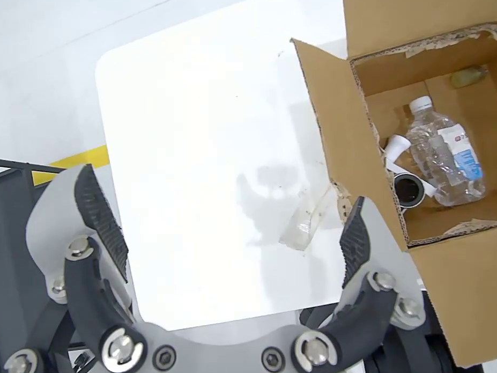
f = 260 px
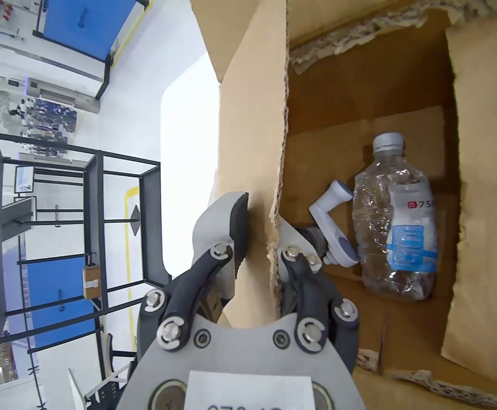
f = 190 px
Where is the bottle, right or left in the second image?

right

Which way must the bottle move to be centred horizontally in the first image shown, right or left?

left

